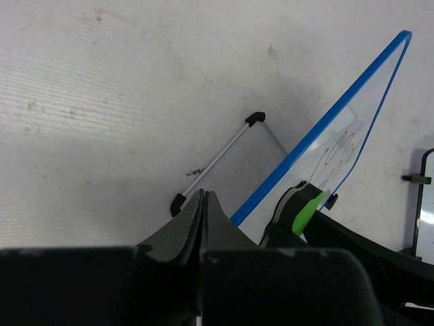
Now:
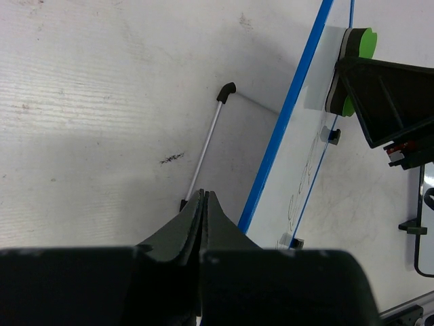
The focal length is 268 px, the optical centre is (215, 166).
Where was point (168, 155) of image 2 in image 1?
[194, 169]
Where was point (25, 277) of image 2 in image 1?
on the gripper
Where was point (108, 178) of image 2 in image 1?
[138, 186]
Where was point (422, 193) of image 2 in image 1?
[418, 226]
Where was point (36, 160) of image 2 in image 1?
[75, 163]
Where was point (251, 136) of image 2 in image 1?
[269, 157]
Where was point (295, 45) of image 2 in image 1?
[314, 77]
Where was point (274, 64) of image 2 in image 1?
[295, 93]
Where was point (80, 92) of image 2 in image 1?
[122, 103]
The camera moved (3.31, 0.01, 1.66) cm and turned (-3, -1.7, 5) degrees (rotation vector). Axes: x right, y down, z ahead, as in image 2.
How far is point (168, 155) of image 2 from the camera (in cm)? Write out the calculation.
Same point in image 1: (194, 169)
Lens distortion: small
With the camera's turn undone = (194, 169) rotated by (3, 1.7, -5) degrees = (202, 156)
Shift in x = 202 - 168 = 34 px
Pixels from centre = 202 - 215 = -13 px
Depth = (focal length · move right - pixels from centre · move ahead) / shift = (268 · 3.31 - (-13) · 1.66) / 34 = (887.08 - (-21.58)) / 34 = 908.66 / 34 = 26.7 cm
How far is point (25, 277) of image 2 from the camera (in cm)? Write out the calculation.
Same point in image 1: it moves with the camera, so can't triangulate
Estimated depth ≈ 3.1 cm
